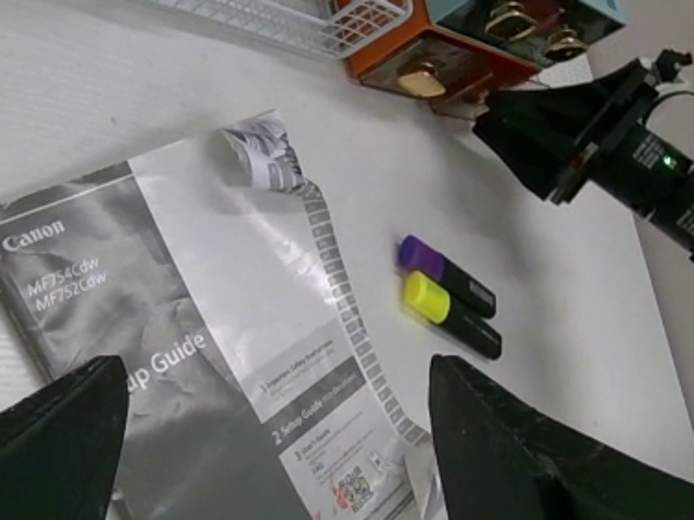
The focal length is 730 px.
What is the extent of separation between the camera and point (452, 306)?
527 millimetres

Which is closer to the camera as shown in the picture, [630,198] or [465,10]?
[465,10]

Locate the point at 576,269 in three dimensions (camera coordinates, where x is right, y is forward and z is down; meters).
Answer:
(0.224, 0.724, 0.010)

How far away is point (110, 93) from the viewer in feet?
1.266

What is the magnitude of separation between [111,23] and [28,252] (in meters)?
0.156

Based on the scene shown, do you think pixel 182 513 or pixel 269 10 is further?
pixel 269 10

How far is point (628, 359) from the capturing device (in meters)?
0.748

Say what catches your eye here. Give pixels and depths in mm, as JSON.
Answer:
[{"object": "grey setup booklet", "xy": [202, 395], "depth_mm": 353}]

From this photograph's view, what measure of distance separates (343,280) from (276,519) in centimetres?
14.1

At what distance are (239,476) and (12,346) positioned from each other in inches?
4.93

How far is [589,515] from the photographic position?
0.222 feet

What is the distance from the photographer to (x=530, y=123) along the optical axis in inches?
22.58

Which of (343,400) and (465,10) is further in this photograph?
(465,10)

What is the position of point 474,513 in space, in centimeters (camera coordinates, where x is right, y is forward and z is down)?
(1.9, 11.0, 3.9)

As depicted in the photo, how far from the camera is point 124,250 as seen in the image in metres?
0.347

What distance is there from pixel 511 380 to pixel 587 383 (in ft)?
0.419

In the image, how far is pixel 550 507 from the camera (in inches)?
3.02

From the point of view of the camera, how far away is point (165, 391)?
340 millimetres
